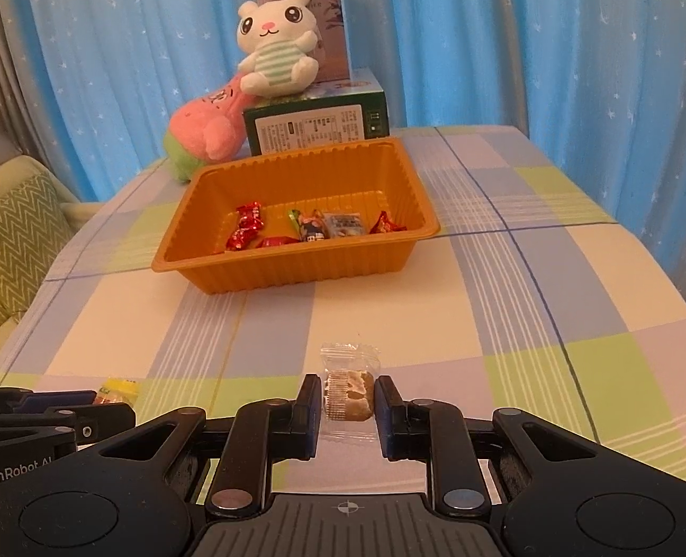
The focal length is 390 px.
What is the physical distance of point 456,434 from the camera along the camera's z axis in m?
0.078

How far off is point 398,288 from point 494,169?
304mm

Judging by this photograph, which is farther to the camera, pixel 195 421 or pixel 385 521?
pixel 195 421

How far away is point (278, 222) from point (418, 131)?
15.31 inches

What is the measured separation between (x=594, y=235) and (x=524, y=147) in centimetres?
28.0

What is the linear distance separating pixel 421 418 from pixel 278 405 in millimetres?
36

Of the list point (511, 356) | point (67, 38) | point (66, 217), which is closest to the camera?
point (511, 356)

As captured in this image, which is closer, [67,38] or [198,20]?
[198,20]

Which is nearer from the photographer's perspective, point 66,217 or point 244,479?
point 244,479

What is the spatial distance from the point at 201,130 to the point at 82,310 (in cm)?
33.7

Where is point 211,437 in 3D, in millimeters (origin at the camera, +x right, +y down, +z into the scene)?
(-31, 37, 83)

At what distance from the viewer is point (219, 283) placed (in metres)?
0.381

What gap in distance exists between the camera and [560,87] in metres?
0.685

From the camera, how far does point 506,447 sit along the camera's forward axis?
0.246 feet

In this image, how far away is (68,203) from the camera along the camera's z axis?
3.853ft

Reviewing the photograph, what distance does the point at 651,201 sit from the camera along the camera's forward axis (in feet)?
2.487

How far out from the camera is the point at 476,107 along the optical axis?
77.4cm

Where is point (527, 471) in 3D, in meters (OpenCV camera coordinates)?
(0.034, 0.035, 0.061)

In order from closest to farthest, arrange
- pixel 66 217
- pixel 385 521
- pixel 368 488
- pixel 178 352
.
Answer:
pixel 385 521, pixel 368 488, pixel 178 352, pixel 66 217

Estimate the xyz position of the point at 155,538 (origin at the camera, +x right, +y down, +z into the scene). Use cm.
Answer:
(-2.7, 3.7, 4.4)

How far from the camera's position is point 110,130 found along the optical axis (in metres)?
1.078

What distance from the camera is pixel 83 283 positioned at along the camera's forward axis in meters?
0.450

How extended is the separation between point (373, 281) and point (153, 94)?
0.950 m
